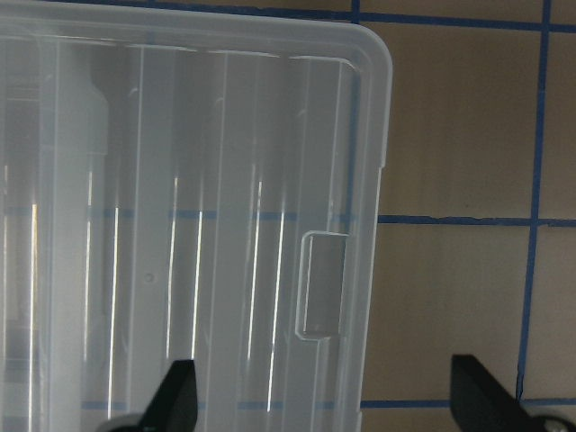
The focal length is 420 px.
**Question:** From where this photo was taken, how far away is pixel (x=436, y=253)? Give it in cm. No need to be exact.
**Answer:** Roughly 52 cm from the viewpoint.

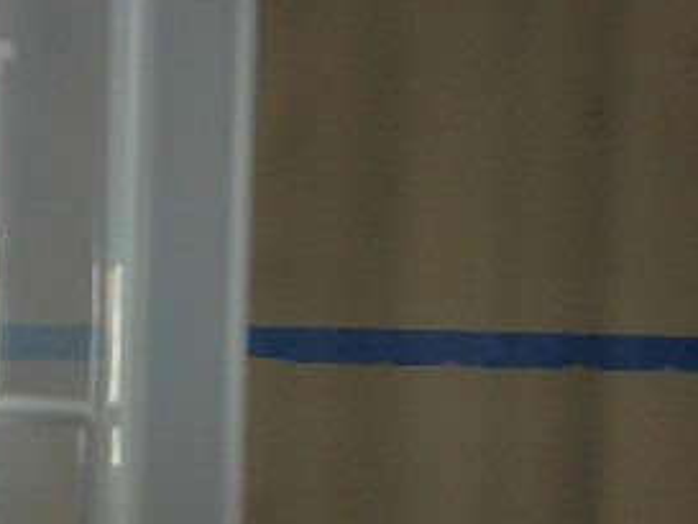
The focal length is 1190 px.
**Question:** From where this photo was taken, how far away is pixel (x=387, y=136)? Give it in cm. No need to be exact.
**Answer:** Roughly 33 cm from the viewpoint.

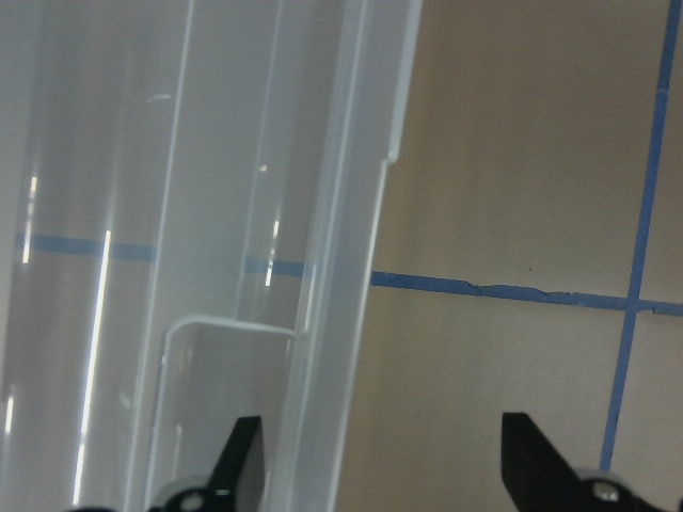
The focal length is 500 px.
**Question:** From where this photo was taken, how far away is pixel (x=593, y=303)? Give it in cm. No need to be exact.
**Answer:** Roughly 37 cm from the viewpoint.

